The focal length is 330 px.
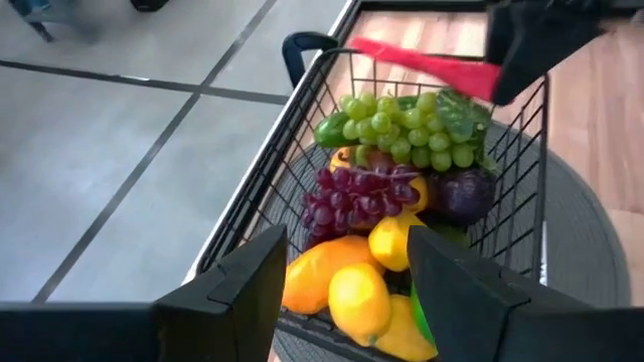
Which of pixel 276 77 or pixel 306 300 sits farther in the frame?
pixel 276 77

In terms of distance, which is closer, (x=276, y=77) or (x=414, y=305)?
(x=414, y=305)

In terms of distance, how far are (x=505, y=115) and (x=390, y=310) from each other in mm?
307

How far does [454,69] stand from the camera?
26.6 cm

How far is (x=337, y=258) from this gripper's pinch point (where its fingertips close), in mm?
193

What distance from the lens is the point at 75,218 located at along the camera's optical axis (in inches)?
64.82

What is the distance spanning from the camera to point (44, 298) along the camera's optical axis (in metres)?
1.422

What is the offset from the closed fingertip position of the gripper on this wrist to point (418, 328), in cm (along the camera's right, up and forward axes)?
(6.2, -9.2, 14.0)

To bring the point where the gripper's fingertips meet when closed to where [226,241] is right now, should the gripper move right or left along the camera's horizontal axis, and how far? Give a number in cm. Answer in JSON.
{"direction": "left", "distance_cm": 12.4}

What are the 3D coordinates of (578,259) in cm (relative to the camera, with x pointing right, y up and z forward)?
(23.8, -7.1, 30.2)

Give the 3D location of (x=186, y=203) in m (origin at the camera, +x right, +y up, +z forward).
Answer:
(-0.653, -0.094, 1.545)

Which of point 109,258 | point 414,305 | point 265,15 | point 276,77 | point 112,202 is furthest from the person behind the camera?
point 265,15

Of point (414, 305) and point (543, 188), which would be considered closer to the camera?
point (543, 188)

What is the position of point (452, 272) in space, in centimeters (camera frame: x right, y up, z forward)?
(3.0, -2.1, 7.7)

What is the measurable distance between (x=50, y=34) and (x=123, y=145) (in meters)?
2.065

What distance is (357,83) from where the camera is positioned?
0.500m

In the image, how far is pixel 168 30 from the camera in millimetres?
2603

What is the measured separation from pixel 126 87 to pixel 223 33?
0.787 m

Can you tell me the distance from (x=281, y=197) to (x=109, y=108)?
2.279 m

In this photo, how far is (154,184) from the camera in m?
1.663

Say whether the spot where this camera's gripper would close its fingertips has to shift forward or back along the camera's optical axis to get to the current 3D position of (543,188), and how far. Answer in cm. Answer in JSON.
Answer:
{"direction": "forward", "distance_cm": 11.0}

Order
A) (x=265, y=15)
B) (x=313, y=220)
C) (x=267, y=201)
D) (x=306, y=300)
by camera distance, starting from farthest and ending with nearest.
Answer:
(x=265, y=15) > (x=267, y=201) > (x=313, y=220) > (x=306, y=300)

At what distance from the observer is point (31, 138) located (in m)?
2.125

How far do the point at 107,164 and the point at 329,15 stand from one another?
5.486 ft

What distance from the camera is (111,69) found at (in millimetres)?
2423

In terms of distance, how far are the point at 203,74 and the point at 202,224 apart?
3.784 ft

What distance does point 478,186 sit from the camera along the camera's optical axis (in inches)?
11.14
